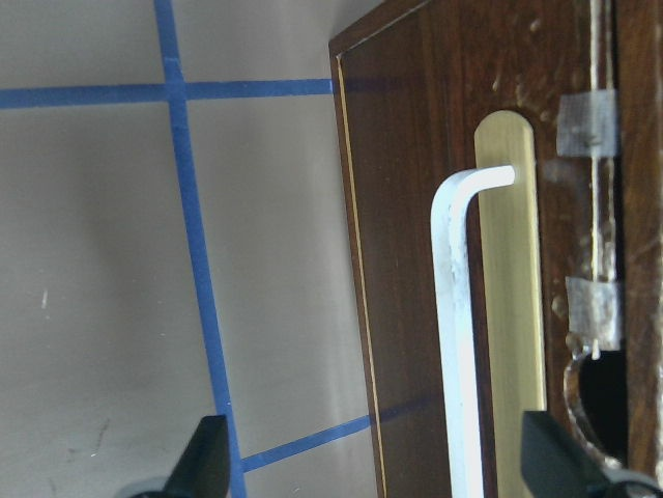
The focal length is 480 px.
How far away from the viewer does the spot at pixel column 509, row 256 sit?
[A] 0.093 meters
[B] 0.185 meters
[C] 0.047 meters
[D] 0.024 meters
B
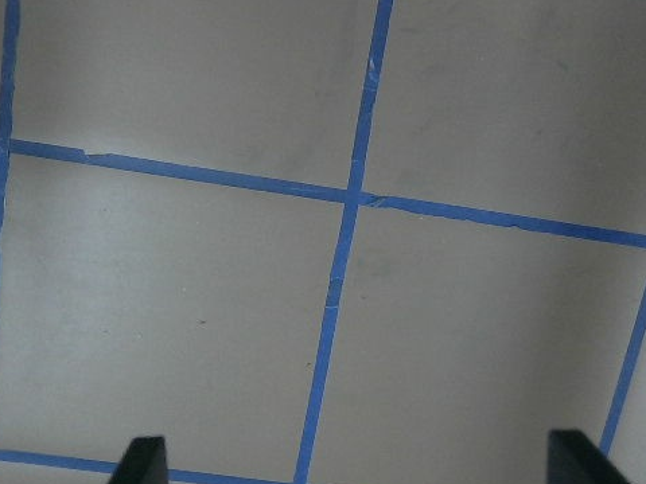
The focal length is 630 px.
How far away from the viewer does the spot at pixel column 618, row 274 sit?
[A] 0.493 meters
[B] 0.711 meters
A
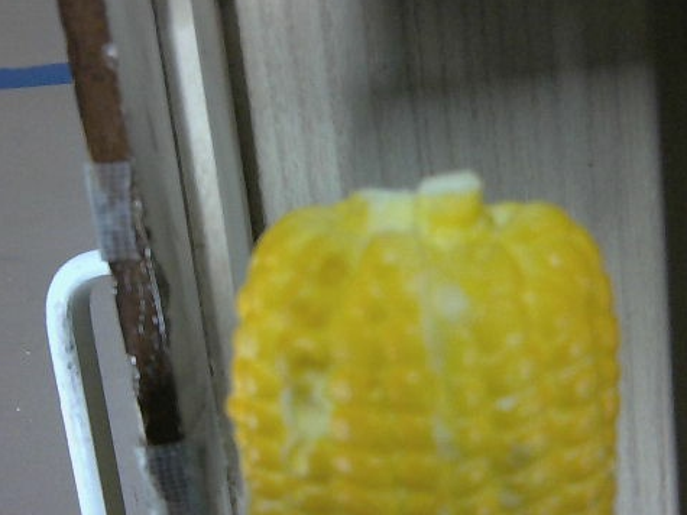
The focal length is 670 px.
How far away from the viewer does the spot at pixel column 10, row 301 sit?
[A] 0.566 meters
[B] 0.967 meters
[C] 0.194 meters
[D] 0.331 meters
D
